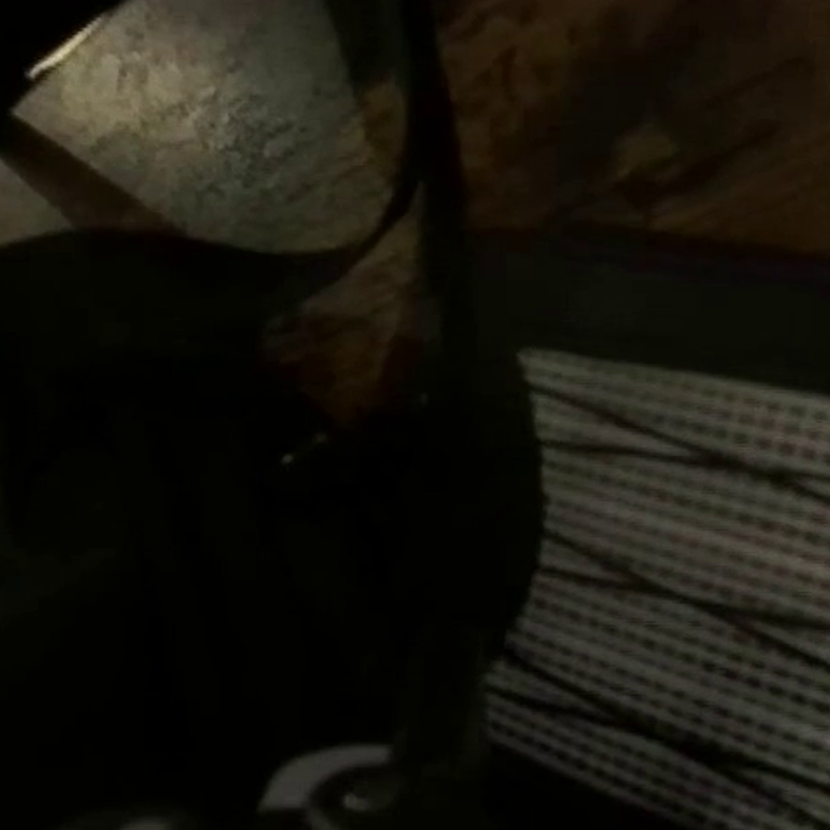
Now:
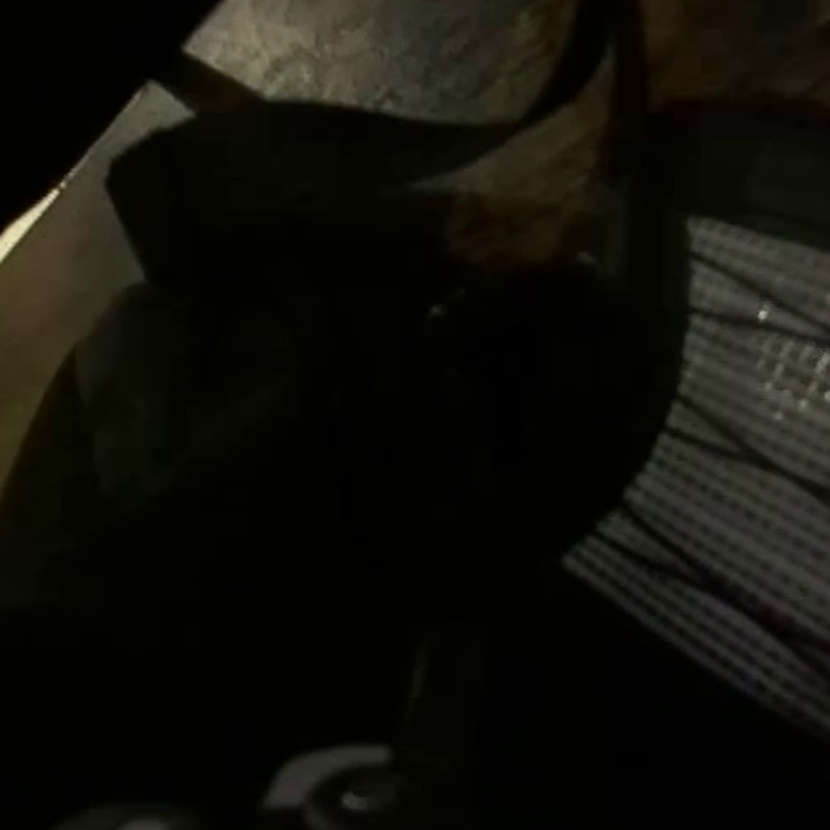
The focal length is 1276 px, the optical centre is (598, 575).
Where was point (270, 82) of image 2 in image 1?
[96, 157]
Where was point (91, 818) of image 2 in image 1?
on the gripper
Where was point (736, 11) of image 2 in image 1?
[543, 154]
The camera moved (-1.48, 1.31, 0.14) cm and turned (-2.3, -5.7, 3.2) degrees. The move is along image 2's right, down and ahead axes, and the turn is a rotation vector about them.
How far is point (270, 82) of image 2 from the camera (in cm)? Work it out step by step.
Match in image 1: (96, 157)
Lens distortion: small
With the camera's turn undone = (96, 157) rotated by (2.3, 5.7, -3.2) degrees = (209, 140)
Shift in x = 209 − 270 = -61 px
Pixels from centre = 209 − 598 = -389 px
Depth = (focal length × move right − pixels from centre × move ahead) ÷ shift = (1276 × (-1.48) − (-389) × 0.14) ÷ (-61) = (-1888.48 − (-54.46)) ÷ (-61) = -1834.02 ÷ (-61) = 30.1 cm
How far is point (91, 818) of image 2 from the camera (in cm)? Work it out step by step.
Match in image 1: it moves with the camera, so can't triangulate
Estimated depth ≈ 10.7 cm
